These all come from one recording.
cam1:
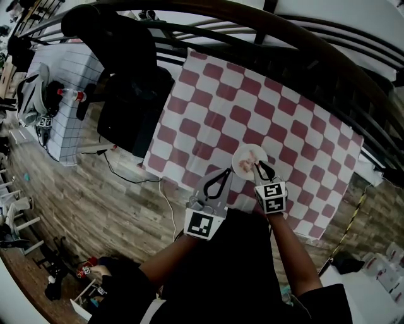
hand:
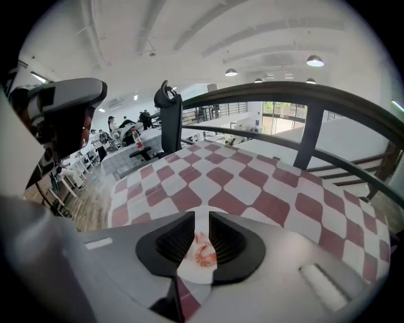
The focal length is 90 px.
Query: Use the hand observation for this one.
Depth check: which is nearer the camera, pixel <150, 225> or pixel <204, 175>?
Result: Closer: pixel <150, 225>
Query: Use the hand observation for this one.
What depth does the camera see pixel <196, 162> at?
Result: 40.3 centimetres from the camera.
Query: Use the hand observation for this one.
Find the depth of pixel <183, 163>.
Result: 41.2 centimetres from the camera.
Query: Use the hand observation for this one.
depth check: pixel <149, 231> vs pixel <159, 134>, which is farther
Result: Pixel <159, 134> is deeper.
